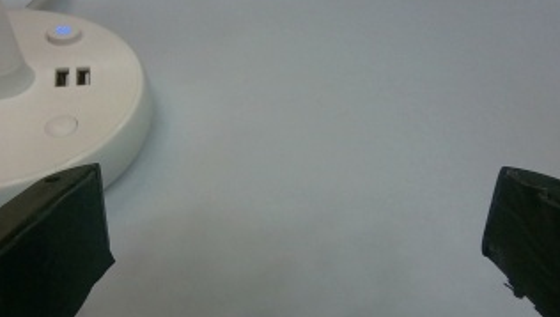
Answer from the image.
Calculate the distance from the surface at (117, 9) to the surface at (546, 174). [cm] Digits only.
29.0
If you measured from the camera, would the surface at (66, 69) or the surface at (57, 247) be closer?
surface at (57, 247)
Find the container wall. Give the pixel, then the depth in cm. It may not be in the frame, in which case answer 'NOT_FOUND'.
NOT_FOUND
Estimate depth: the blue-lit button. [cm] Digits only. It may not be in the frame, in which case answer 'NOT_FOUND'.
18.2
